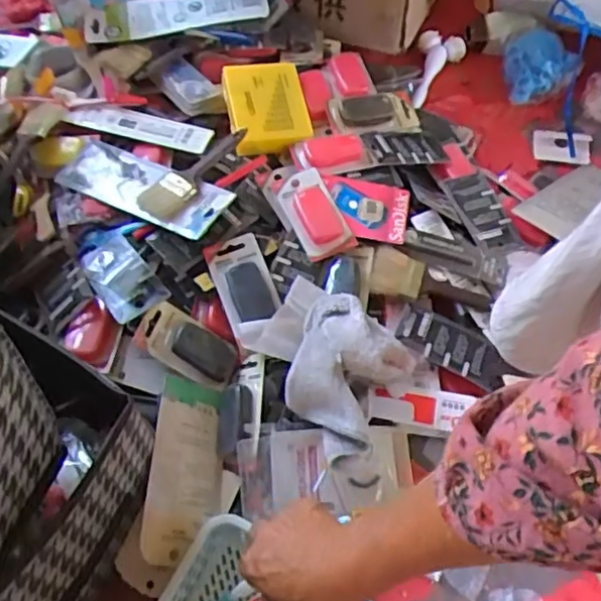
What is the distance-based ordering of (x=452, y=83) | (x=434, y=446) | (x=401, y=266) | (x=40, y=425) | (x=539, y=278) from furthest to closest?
(x=452, y=83), (x=401, y=266), (x=434, y=446), (x=539, y=278), (x=40, y=425)

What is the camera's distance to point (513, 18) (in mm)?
891

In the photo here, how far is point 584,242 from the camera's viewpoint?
1.437 ft

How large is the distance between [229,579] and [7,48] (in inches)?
29.13

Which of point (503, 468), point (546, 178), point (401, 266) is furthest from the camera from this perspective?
point (546, 178)

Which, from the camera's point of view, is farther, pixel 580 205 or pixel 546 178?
pixel 546 178

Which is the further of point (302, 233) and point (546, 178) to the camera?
point (546, 178)

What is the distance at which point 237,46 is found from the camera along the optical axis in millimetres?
806

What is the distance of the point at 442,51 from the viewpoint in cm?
89.6

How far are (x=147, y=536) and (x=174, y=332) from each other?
0.613ft

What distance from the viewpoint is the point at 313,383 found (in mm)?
550

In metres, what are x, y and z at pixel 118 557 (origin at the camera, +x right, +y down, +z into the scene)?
(-0.161, 0.227, 0.565)

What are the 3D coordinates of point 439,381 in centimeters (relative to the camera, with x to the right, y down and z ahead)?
(14.0, 8.2, 64.2)

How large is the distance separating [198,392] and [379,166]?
32.8 centimetres

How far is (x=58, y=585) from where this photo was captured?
0.474m

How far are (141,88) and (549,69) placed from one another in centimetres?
53.4

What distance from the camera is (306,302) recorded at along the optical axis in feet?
2.069

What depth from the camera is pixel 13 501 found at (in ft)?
1.405

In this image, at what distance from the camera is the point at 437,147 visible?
786mm

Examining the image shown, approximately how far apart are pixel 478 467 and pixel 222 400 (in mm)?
344

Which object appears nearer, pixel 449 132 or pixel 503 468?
pixel 503 468

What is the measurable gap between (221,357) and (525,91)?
55.1 cm

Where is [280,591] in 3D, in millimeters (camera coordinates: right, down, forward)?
(-13, 198, 435)
